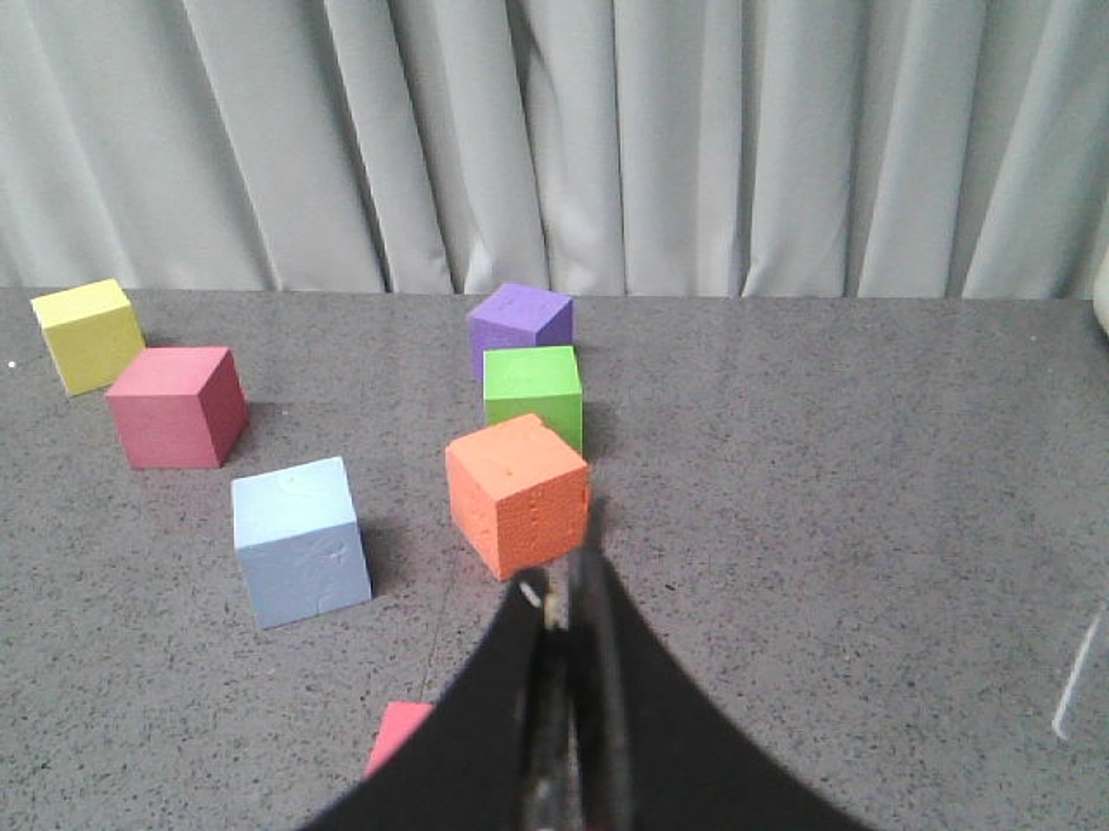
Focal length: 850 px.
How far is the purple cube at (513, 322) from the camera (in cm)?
63.6
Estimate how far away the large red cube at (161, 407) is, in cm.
54.8
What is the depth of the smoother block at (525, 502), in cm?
48.7
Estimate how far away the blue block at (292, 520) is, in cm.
46.3
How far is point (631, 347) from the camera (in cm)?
69.5
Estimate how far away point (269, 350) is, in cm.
70.4
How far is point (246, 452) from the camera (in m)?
0.590
